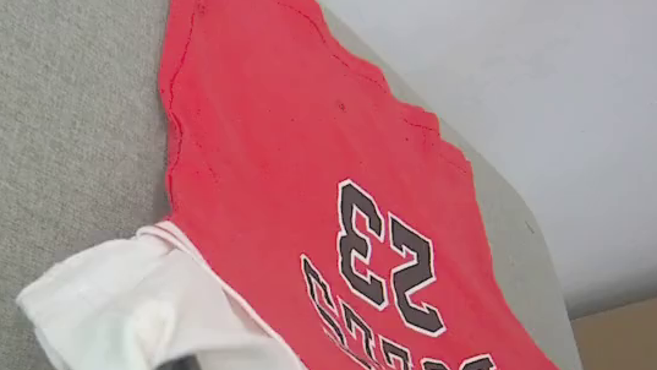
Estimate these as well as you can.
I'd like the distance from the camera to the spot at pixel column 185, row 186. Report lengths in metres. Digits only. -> 0.249
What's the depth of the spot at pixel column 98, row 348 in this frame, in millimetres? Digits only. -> 86
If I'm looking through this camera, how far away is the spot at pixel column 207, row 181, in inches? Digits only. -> 10.3
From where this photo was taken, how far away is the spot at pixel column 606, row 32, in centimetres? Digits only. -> 77.0
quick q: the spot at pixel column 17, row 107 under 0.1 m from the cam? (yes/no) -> No.
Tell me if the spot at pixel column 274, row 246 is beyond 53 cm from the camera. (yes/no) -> No.
